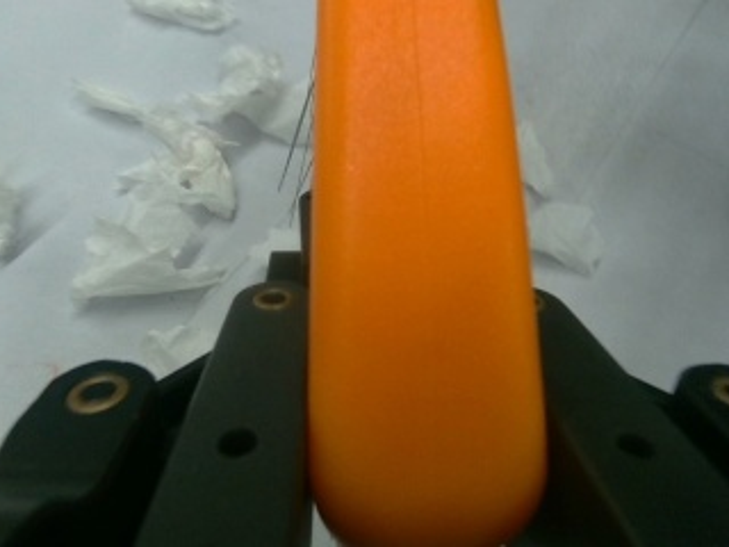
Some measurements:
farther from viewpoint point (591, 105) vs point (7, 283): point (591, 105)
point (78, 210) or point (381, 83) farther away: point (78, 210)
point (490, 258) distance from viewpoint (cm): 6.5
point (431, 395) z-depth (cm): 6.1
